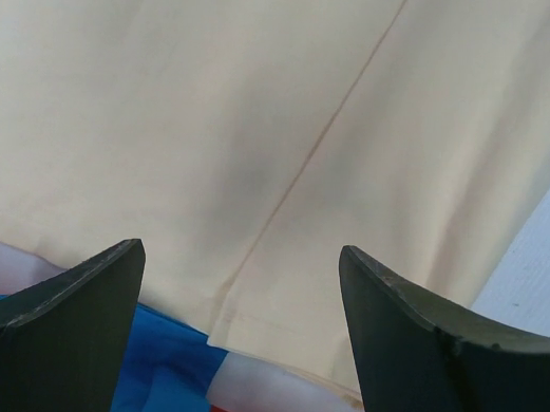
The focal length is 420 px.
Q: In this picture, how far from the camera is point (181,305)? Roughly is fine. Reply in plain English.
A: I'd estimate 11 inches.
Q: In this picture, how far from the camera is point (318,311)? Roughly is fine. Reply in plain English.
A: I'd estimate 11 inches.
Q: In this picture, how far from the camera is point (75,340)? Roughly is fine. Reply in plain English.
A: I'd estimate 4 inches.
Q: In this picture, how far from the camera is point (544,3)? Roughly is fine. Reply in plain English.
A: I'd estimate 9 inches.
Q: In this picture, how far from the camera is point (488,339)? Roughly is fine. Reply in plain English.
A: I'd estimate 3 inches.
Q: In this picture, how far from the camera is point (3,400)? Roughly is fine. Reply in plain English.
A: I'd estimate 3 inches.
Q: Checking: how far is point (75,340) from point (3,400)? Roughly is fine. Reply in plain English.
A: Somewhere around 1 inch.
